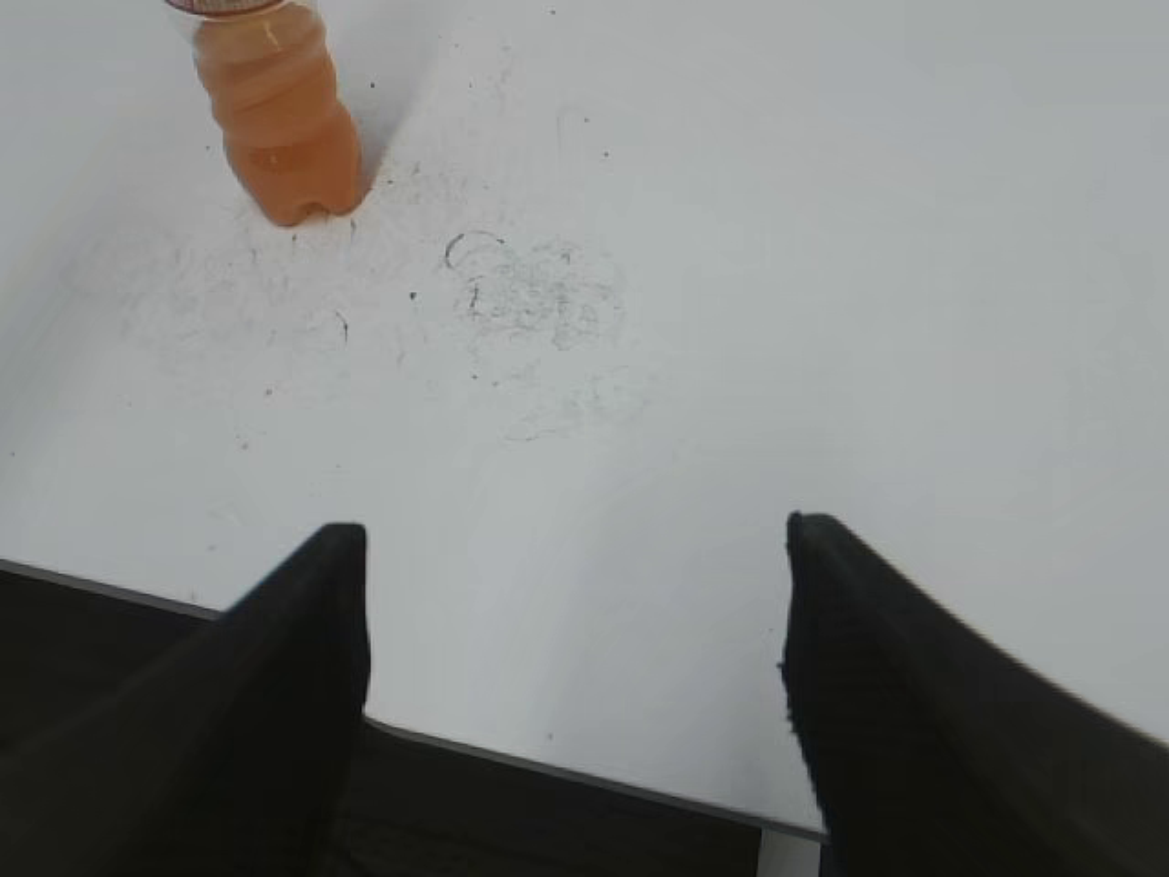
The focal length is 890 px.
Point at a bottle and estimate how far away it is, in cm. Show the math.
Position in the image: (262, 53)
Edges: (218, 121), (335, 75)
Span in the image = √((335 - 218)² + (121 - 75)²) = 126 px
Physical span ≈ 4.9 cm
Distance = focal length · physical span / span in the image = 890 · 4.9 / 126 = 34.6 cm
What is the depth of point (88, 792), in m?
0.07
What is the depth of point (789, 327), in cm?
40.7
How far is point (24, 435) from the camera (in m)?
0.37
